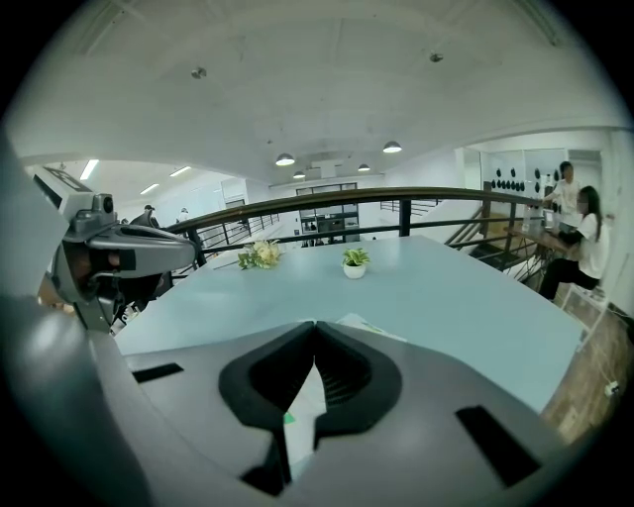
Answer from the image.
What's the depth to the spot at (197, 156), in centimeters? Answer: It's about 239.5 centimeters away.
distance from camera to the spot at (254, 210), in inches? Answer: It's roughly 31.1 inches from the lens.
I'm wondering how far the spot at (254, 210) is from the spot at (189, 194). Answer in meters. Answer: About 6.048 meters apart.
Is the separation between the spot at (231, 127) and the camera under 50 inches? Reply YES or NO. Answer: NO
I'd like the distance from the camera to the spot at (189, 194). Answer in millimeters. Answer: Close to 4400 millimeters.
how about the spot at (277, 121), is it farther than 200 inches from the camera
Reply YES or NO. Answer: NO
